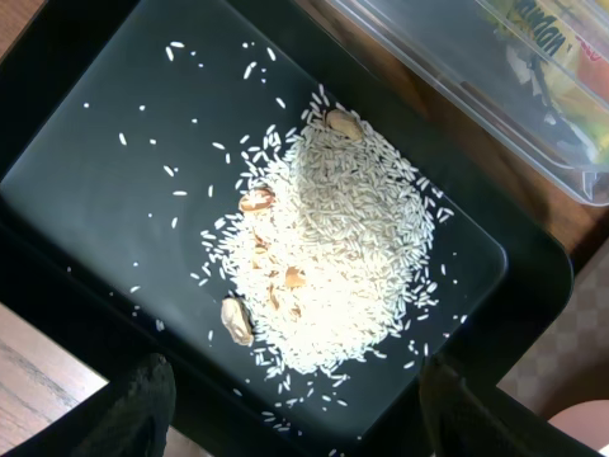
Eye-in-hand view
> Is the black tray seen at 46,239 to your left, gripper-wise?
Yes.
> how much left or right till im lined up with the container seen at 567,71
About 0.114 m to the right.
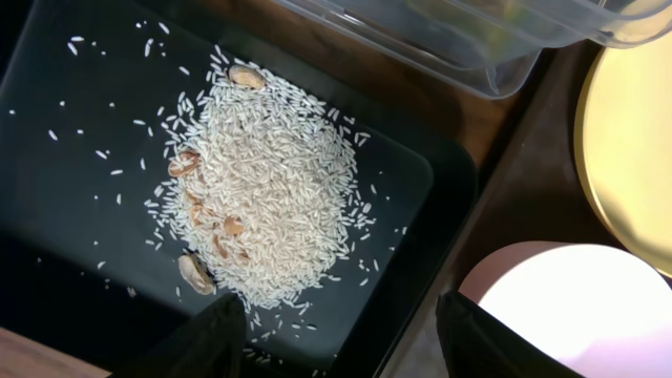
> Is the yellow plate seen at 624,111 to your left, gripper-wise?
No.
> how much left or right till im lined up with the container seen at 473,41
About 0.073 m to the right.
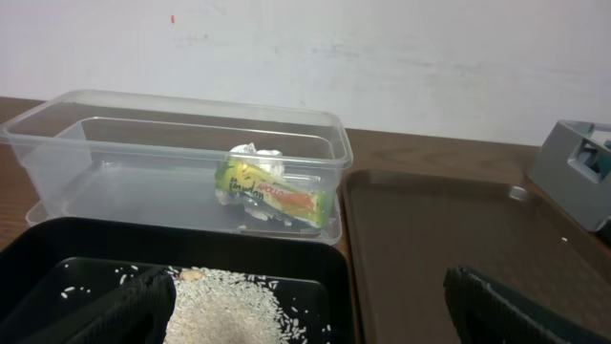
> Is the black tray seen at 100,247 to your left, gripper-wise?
Yes.
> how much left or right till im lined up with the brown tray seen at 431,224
About 0.155 m to the right.
